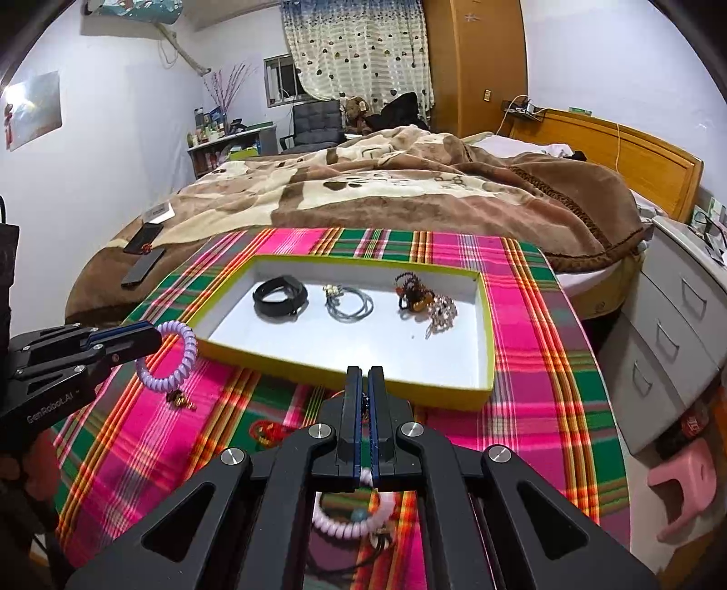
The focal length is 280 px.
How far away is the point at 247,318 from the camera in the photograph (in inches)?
11.61

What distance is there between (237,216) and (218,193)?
1.116ft

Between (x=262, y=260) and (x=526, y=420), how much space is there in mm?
344

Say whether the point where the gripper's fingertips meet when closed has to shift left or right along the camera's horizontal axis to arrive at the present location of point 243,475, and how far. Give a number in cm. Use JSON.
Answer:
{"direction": "left", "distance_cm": 3.2}

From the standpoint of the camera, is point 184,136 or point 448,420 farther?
point 184,136

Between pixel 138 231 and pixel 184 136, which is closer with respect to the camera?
pixel 138 231

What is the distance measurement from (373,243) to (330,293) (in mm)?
145

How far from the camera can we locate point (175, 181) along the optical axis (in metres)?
1.766

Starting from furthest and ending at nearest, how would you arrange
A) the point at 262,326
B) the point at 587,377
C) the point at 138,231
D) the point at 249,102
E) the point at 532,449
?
1. the point at 249,102
2. the point at 138,231
3. the point at 262,326
4. the point at 587,377
5. the point at 532,449

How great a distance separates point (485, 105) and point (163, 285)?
82.47 inches

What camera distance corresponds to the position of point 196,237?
656 millimetres

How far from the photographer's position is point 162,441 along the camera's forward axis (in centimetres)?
17.5

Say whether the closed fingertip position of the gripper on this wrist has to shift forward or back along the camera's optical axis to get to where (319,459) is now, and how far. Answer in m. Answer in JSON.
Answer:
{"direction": "back", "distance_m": 0.060}

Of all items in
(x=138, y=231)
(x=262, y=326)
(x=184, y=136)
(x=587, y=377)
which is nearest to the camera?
(x=587, y=377)

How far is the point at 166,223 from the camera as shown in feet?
2.379

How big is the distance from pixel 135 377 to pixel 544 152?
1703mm

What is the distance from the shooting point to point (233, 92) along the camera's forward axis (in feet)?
6.259

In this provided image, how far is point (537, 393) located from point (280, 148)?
270.5 centimetres

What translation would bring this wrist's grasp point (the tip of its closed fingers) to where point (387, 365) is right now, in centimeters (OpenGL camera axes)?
(2.1, -1.6, -10.7)

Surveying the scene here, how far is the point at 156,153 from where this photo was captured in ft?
4.820

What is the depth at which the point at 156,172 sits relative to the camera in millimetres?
1517

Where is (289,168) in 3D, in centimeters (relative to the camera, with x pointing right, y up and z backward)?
(-31.8, 59.9, -109.5)

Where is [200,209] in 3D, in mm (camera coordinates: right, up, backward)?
(-537, 317, -781)

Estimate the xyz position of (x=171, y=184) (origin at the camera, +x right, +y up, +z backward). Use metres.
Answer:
(-1.539, 0.971, -1.731)

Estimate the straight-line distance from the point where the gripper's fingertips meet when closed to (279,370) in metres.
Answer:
0.115

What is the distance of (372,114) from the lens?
211.4 cm

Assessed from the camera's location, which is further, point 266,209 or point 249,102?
point 249,102
